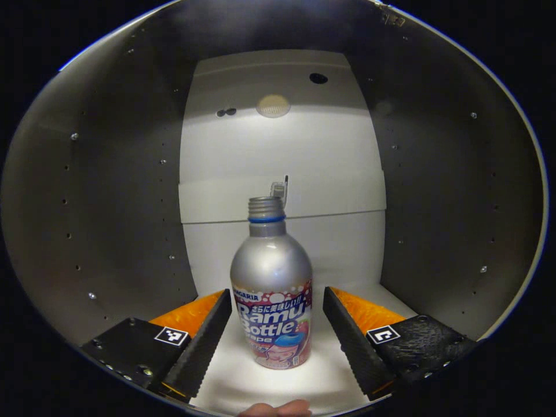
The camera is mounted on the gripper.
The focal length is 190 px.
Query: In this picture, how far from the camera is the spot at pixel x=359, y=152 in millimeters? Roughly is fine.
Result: 265 mm
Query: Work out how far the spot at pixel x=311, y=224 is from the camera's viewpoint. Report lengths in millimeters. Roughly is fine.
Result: 266 mm
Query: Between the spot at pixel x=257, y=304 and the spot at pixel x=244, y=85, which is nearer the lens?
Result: the spot at pixel x=257, y=304
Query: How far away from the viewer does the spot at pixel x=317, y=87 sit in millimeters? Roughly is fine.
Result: 267 mm
